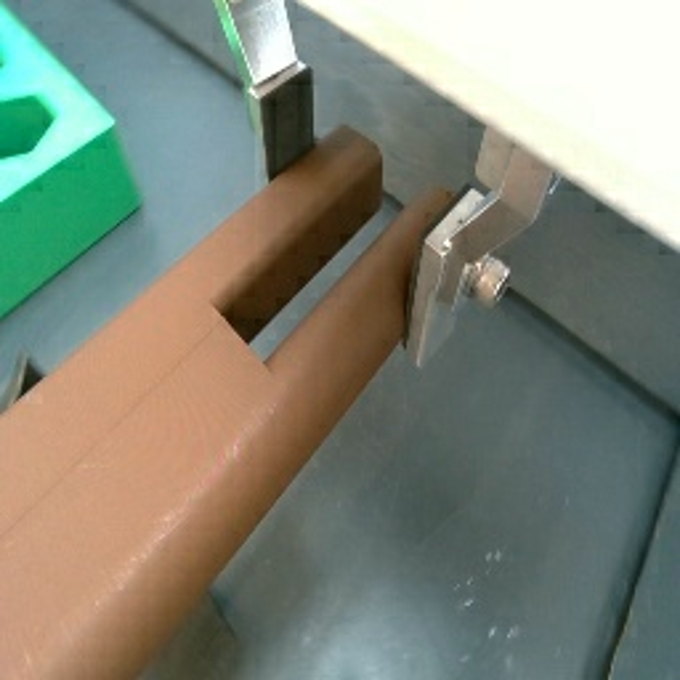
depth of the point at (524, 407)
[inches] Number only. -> 9.0
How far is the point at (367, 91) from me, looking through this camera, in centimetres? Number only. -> 28.7
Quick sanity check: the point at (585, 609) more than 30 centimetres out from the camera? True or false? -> False.
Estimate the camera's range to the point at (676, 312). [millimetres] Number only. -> 213
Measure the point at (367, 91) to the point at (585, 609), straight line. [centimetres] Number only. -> 26.0
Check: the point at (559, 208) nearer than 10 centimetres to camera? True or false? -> False.
